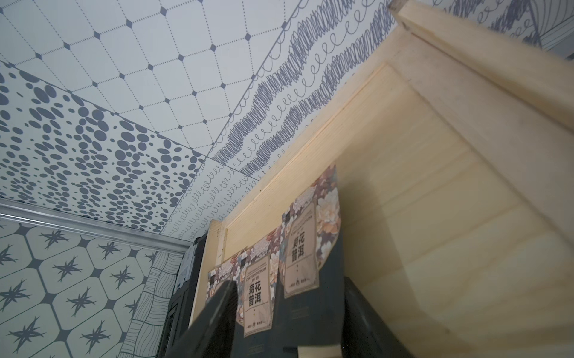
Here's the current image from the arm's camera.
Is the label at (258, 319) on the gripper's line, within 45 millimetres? No.
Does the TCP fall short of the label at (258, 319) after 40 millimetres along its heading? No.
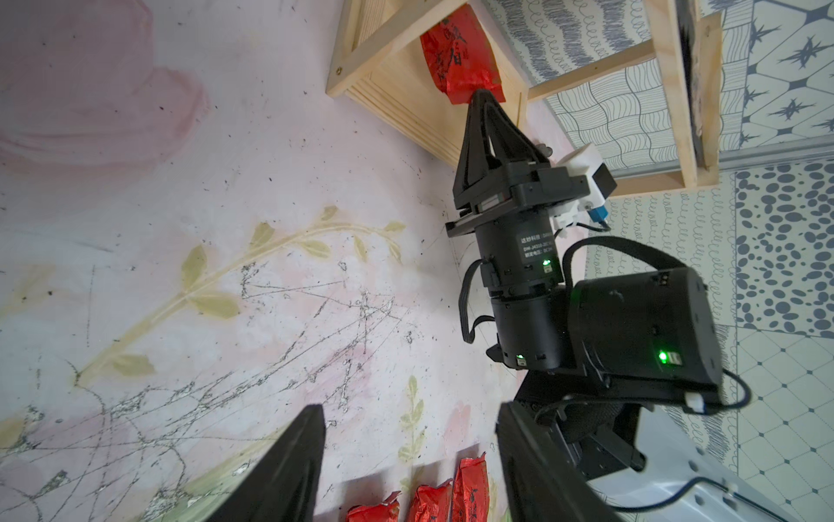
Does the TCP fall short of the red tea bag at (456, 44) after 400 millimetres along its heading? No.
